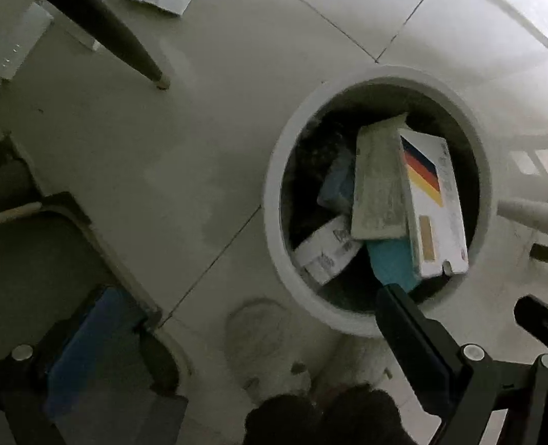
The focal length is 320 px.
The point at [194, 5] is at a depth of 44 centimeters.
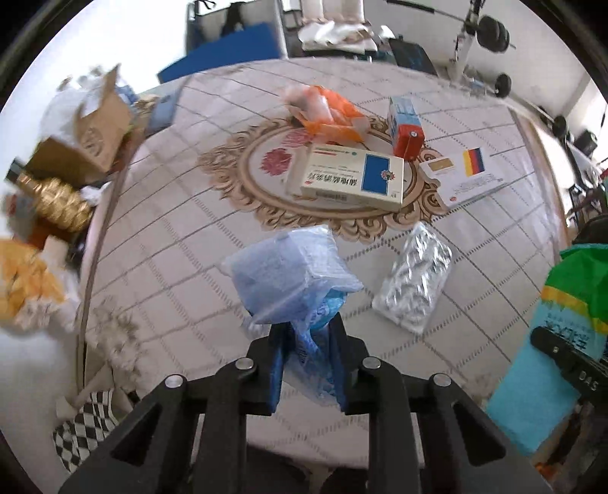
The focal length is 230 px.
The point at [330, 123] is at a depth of 30 centimeters.
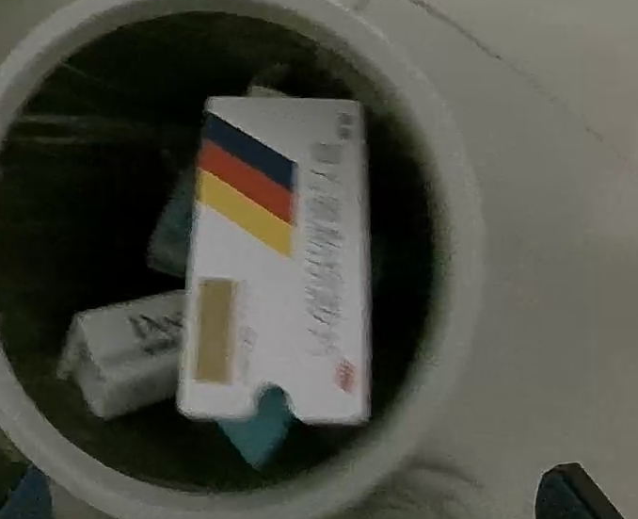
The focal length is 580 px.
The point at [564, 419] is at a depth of 47 centimeters.
